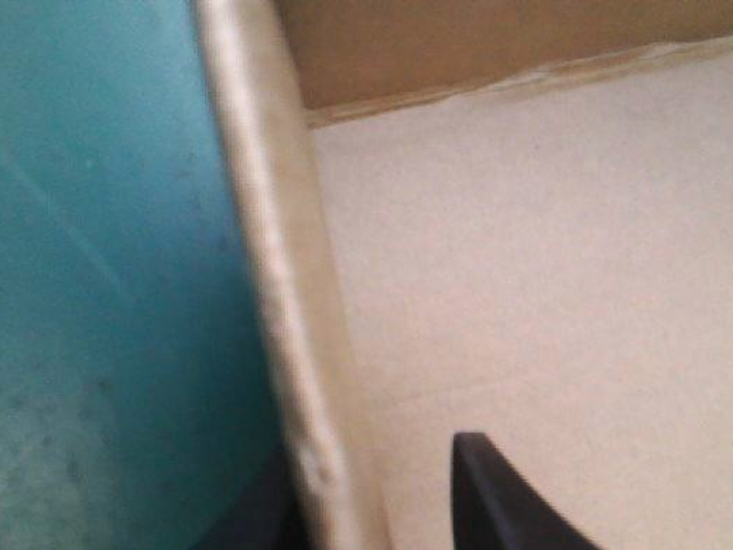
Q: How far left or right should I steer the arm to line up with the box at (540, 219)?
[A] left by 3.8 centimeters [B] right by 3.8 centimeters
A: [B] right by 3.8 centimeters
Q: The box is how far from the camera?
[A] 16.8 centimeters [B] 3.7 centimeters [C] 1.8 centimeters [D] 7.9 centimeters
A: [A] 16.8 centimeters
